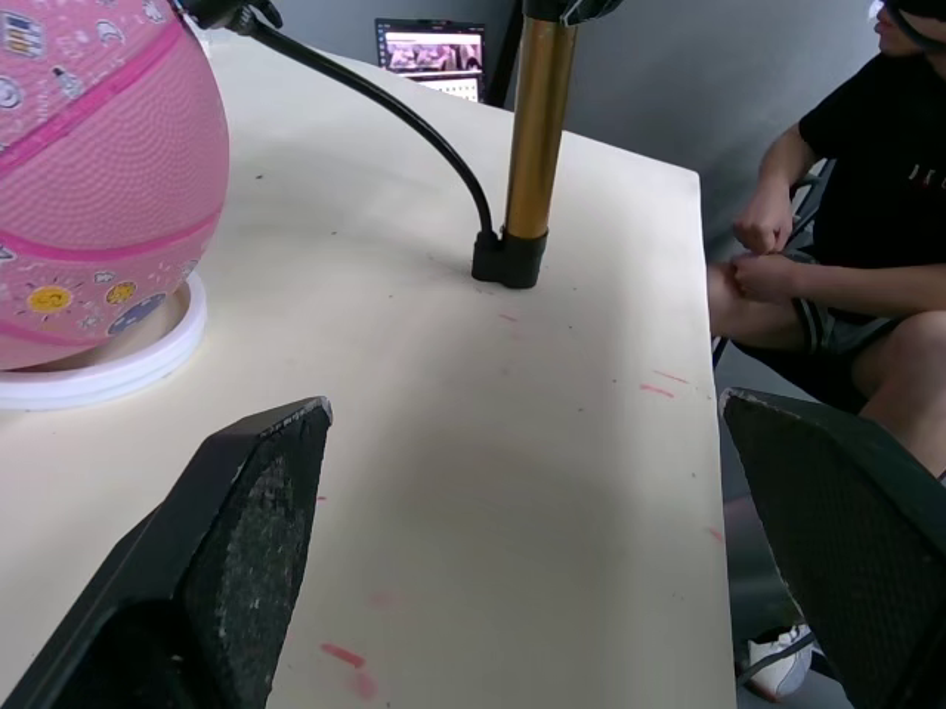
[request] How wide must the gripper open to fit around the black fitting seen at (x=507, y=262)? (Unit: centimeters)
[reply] The black fitting seen at (x=507, y=262): about 4.1 centimetres.
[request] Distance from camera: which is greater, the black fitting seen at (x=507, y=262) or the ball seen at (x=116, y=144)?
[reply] The farther one is the black fitting.
